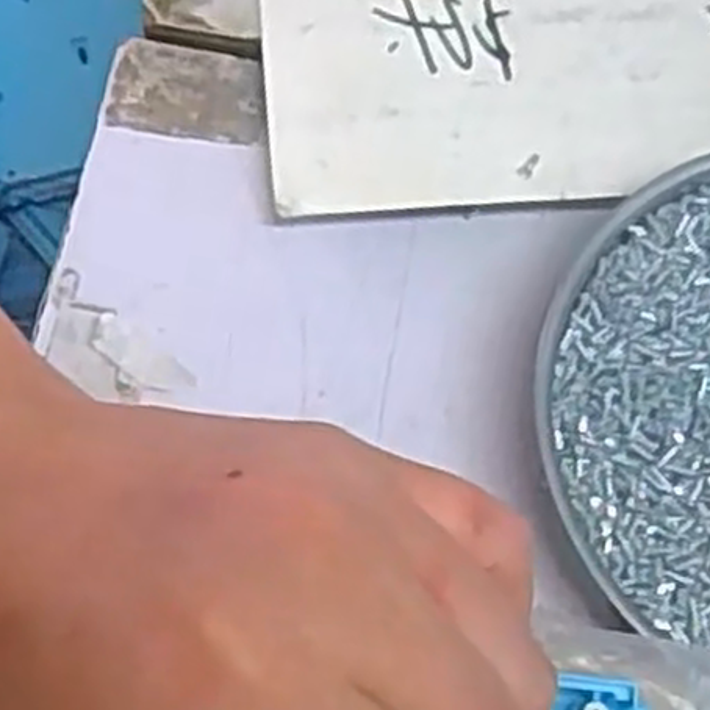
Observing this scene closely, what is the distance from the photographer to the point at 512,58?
0.316 meters

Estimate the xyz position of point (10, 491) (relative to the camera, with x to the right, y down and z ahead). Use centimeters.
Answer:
(-5.1, 2.0, 17.4)

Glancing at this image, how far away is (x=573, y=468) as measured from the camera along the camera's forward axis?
0.263 metres

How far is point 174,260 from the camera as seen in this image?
302mm

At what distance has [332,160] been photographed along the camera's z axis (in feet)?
0.988

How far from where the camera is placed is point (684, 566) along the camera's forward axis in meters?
0.255

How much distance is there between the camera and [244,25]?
31.9 cm

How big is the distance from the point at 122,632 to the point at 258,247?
16.7 cm

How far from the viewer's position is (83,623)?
6.02 inches

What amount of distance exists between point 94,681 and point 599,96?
0.216 m

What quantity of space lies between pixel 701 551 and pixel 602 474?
27 millimetres

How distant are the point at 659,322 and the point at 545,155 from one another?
0.054m

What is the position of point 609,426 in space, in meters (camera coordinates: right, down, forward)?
(0.057, 0.016, 0.270)

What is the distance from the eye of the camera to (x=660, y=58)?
0.317m

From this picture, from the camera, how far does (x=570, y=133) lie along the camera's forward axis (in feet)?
1.006

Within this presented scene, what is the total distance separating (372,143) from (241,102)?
4.0 centimetres

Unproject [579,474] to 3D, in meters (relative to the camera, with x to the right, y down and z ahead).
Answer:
(0.050, 0.027, 0.263)

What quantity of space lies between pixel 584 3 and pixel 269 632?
225 millimetres
